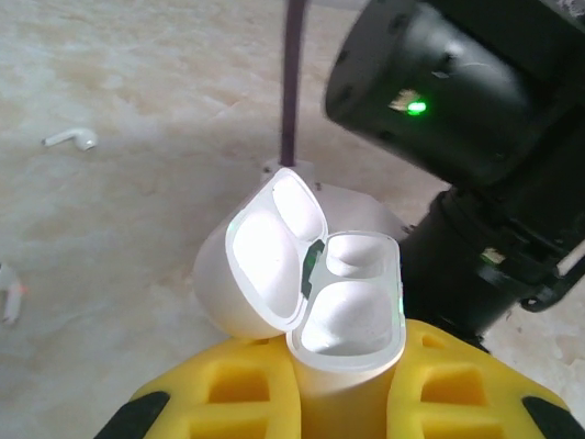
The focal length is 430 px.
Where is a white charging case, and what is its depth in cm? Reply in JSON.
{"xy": [273, 277], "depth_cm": 7.9}
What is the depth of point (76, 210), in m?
0.278
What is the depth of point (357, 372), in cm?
6.8
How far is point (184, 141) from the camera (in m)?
0.369
